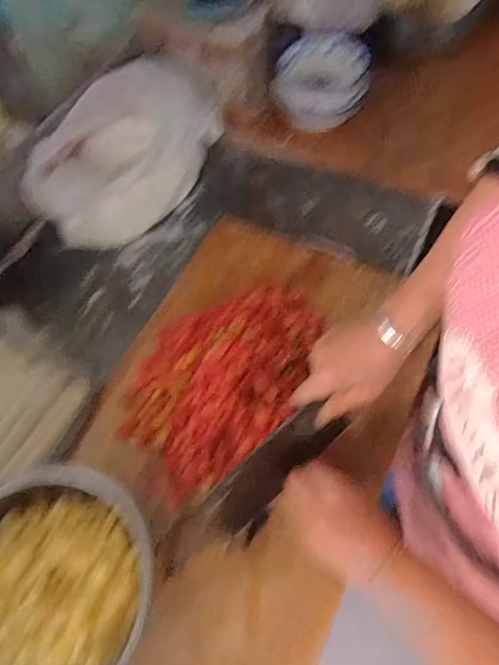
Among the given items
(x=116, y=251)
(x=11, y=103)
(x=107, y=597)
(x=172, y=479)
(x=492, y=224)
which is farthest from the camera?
(x=11, y=103)

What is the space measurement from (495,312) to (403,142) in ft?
2.189

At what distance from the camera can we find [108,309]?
2.146ft

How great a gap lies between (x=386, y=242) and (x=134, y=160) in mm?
438

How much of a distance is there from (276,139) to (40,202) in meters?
0.402

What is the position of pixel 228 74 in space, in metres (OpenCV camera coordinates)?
(-0.034, -0.425, 0.721)

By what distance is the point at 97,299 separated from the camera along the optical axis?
25.74 inches

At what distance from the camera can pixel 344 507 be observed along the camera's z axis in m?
0.405

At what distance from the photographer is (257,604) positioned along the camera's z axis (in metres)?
0.450

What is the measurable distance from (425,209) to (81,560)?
2.267 ft

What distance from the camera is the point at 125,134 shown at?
28.50 inches

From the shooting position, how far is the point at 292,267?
0.675 m

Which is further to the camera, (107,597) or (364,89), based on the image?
(364,89)

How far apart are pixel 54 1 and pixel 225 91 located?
13.90 inches

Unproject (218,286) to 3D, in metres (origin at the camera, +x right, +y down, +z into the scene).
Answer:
(-0.047, -0.068, 0.651)

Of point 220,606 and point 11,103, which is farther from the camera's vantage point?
point 11,103

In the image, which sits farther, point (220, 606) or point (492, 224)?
point (220, 606)

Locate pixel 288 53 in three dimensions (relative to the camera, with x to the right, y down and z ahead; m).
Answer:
(0.068, -0.479, 0.752)

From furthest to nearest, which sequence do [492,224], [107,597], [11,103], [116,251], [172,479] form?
[11,103]
[116,251]
[172,479]
[107,597]
[492,224]

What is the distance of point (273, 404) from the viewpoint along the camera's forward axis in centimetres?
53.7

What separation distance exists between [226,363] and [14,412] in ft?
0.904

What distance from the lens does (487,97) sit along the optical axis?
835 millimetres

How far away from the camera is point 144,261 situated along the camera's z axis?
693 mm
